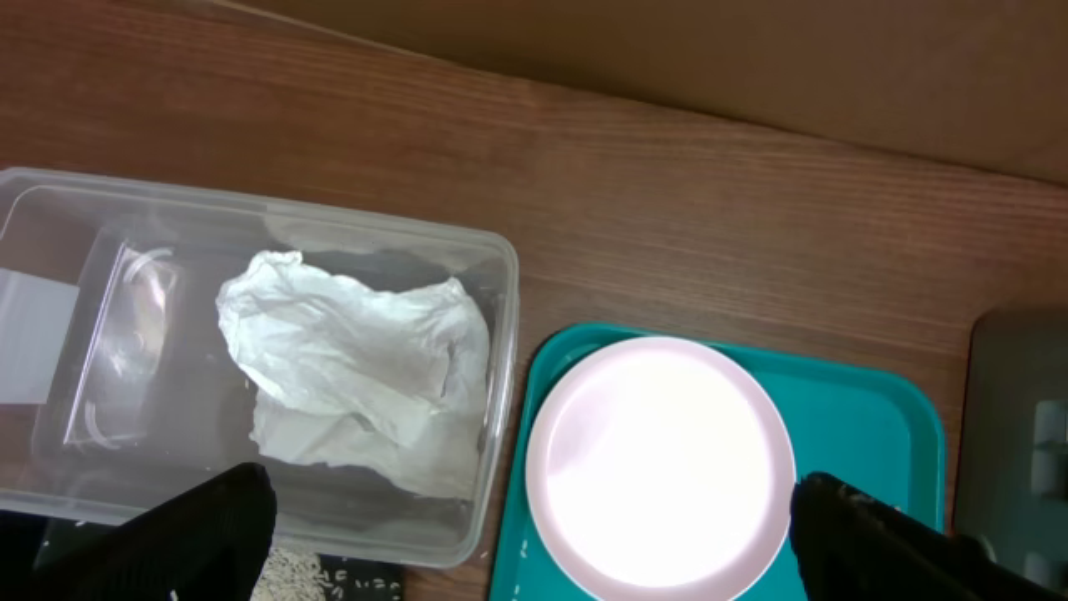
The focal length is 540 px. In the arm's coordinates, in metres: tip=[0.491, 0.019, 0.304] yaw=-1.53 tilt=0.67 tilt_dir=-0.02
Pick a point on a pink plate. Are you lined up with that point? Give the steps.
Pink plate: pixel (661, 474)
Where the gripper would land if it went straight down: (510, 436)
Error right in the picture ≈ 0.109 m
Error up in the picture ≈ -0.026 m
Picture right, in the arm's axes = (cos(yaw), sin(yaw)) = (cos(-1.53), sin(-1.53)) = (0.041, -0.999)
Picture up, in the arm's axes = (-sin(yaw), cos(yaw)) = (0.999, 0.041)
Move = error right * picture right + error up * picture up = 0.109 * (0.041, -0.999) + (-0.026) * (0.999, 0.041) = (-0.022, -0.110) m
Goal = tip + move = (0.491, 0.019) + (-0.022, -0.110) = (0.469, -0.091) m
Length of the move = sqrt((-0.022)^2 + (-0.110)^2) = 0.112 m
Lined up (within 0.02 m)? 0.112 >= 0.02, so no
